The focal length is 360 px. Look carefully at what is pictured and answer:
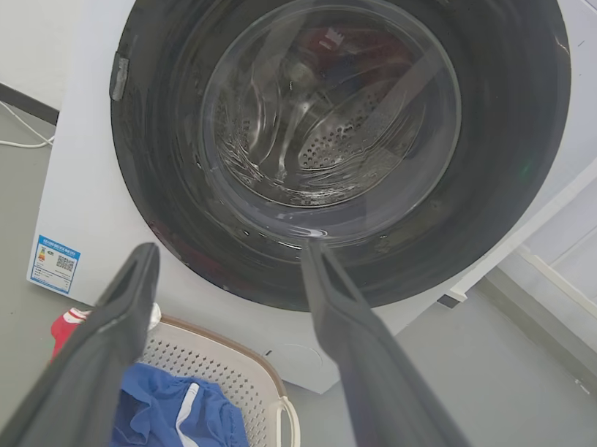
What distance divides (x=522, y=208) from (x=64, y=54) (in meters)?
1.073

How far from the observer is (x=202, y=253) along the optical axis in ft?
1.590

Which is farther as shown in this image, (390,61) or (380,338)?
(390,61)

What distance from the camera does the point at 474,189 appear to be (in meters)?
0.455

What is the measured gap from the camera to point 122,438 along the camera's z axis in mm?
402

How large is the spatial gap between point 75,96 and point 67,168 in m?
0.103

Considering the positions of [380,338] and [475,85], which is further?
[475,85]

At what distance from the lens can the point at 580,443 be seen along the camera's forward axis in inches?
46.95

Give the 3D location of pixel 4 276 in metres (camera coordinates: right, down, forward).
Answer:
(-0.531, 0.096, 0.571)

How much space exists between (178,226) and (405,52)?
13.35 inches

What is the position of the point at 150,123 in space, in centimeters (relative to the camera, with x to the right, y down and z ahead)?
(-17.2, -11.7, 39.7)

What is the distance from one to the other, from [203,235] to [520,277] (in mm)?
1775

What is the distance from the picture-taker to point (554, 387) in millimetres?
1377

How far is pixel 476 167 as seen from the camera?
1.455 feet

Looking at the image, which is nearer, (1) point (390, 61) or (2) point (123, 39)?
(2) point (123, 39)

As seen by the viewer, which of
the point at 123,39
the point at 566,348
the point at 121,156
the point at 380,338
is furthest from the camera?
the point at 566,348

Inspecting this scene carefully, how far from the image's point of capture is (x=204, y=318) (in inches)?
23.98

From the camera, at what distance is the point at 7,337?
1.646 ft

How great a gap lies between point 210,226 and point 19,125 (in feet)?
2.757

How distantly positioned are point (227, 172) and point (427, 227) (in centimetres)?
27.6

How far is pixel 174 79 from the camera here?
0.383 meters

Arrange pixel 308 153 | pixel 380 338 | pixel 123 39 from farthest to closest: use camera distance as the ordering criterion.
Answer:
pixel 308 153 > pixel 123 39 > pixel 380 338

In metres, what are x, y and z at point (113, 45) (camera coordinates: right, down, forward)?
(-0.205, -0.199, 0.372)
